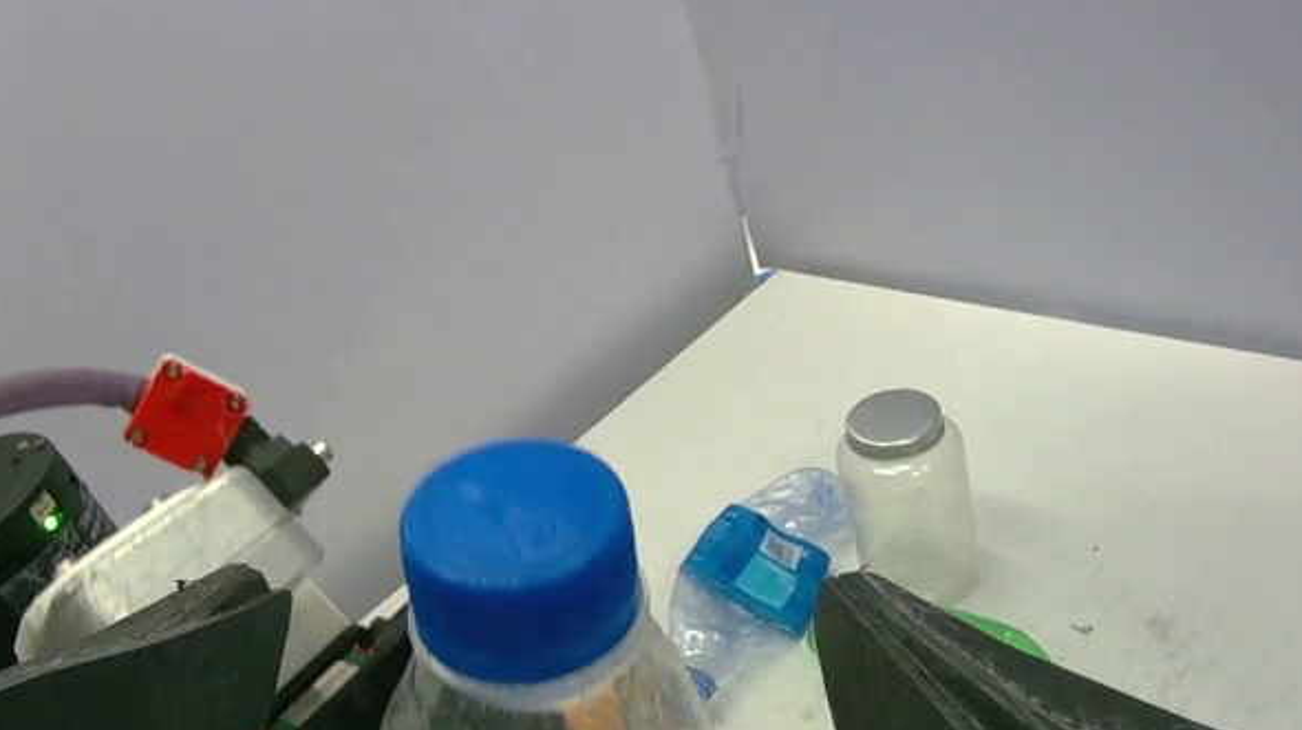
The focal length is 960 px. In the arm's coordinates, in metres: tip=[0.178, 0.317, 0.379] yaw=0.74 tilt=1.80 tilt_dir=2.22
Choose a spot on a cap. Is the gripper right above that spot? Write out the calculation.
Cap: at (517, 559)
Where the gripper would land: below the image
Offset right in the image ≈ 0.007 m
Offset up in the image ≈ -0.024 m (measured in the arm's xy plane; from this camera angle, the point appears above the landing spot)
Image right, in the arm's axes = (cos(yaw), sin(yaw)) = (cos(0.74), sin(0.74)) = (0.738, 0.674)
Image up, in the arm's axes = (-sin(yaw), cos(yaw)) = (-0.674, 0.738)
Move = offset right * image right + offset up * image up = 0.007 * (0.738, 0.674) + (-0.024) * (-0.674, 0.738) = (0.021, -0.013) m
New position = tip + move = (0.178, 0.317) + (0.021, -0.013) = (0.199, 0.304) m
Length of the move = sqrt(0.021^2 + (-0.013)^2) = 0.025 m
Lined up (within 0.02 m)? 0.025 >= 0.02, so no
